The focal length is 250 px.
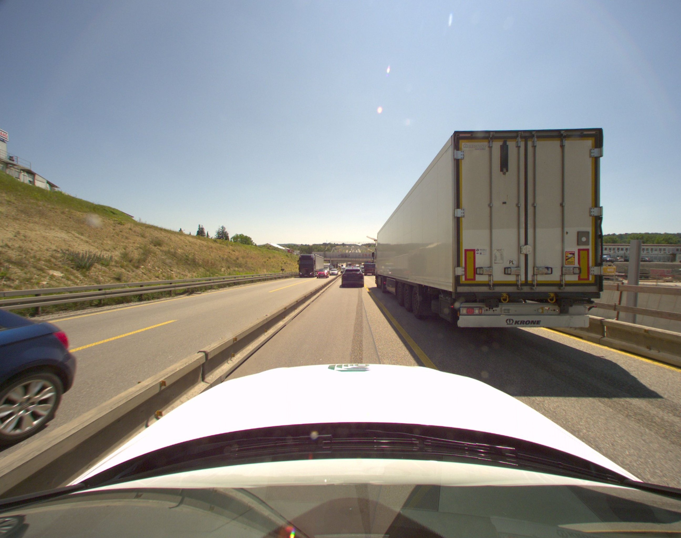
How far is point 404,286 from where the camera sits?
376 inches

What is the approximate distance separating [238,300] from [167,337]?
683 centimetres

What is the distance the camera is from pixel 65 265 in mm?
13970

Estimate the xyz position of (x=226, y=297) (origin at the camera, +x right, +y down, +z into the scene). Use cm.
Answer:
(-651, 161, 1394)

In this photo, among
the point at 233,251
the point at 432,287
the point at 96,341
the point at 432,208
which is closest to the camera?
the point at 96,341

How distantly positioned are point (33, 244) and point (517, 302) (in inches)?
881

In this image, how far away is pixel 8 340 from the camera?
2.22 meters

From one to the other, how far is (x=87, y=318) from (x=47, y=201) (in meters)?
25.0

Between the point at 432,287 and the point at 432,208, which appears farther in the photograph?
the point at 432,287

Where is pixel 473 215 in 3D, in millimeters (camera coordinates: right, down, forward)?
(2136, -859, 4253)

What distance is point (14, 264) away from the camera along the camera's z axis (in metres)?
11.8

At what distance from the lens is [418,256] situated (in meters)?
7.12

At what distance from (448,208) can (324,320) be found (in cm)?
457

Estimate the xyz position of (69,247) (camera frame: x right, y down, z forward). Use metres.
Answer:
(-16.78, -1.20, 15.51)

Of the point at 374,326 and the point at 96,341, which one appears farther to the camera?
the point at 374,326

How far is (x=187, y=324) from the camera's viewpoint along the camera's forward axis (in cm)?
710

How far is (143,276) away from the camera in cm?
1782

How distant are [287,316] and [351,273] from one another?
12.2 meters

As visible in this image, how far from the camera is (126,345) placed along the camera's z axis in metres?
3.34

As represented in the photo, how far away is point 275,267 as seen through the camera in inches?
2080

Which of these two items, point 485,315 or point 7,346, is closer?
point 7,346

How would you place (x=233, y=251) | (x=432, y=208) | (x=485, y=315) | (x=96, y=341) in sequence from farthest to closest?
(x=233, y=251) > (x=432, y=208) > (x=485, y=315) > (x=96, y=341)

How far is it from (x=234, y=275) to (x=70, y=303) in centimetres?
2400
